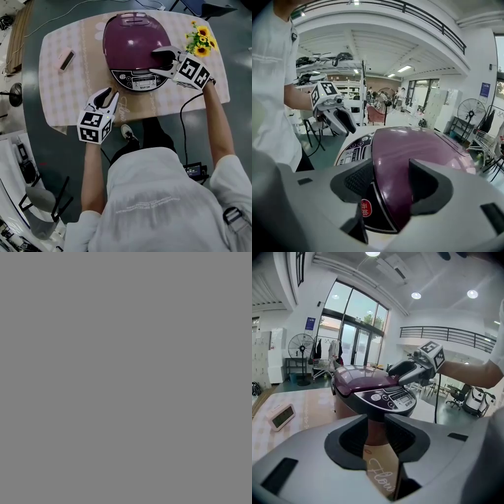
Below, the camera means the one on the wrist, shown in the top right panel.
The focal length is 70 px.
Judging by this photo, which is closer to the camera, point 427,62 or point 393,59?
point 427,62

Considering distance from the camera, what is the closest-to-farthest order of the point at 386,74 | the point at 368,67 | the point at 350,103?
the point at 350,103 < the point at 368,67 < the point at 386,74

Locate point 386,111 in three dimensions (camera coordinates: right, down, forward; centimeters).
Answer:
(24.0, -40.2, 209.6)

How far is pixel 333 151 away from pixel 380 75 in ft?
18.932

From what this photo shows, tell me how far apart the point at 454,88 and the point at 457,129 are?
5.205 feet

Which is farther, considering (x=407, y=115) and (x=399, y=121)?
(x=407, y=115)

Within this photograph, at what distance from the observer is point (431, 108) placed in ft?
8.823

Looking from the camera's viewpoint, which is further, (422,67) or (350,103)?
(422,67)

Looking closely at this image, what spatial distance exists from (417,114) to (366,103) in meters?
3.239

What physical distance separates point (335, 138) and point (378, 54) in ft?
11.339

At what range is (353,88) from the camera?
570.1 centimetres

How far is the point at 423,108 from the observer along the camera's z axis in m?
3.907

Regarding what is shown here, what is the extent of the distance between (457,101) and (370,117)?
3.079 metres

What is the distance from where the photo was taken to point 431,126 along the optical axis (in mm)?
2716

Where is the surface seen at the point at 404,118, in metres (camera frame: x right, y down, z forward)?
(1.429, -0.392, 3.878)

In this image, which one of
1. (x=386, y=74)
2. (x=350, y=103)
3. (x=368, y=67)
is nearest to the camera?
(x=350, y=103)

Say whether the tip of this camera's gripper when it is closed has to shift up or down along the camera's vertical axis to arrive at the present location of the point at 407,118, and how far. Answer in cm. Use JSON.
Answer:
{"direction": "up", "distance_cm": 49.0}

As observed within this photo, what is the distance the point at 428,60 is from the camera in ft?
6.086

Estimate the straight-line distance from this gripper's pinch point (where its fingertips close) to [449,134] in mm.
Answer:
3224

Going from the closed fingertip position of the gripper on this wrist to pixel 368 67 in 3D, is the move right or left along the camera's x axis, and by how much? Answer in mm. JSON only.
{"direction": "left", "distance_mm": 787}

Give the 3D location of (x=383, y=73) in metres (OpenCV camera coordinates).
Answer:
(0.272, -4.048, 4.995)

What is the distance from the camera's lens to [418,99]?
4135mm

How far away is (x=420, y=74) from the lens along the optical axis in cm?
364.6

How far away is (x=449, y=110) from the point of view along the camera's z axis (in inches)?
71.60

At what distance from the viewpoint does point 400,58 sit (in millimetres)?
2343

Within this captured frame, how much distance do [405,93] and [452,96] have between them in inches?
146.74

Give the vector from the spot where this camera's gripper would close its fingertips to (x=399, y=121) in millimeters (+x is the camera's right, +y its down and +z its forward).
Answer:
(1013, -277, 3370)
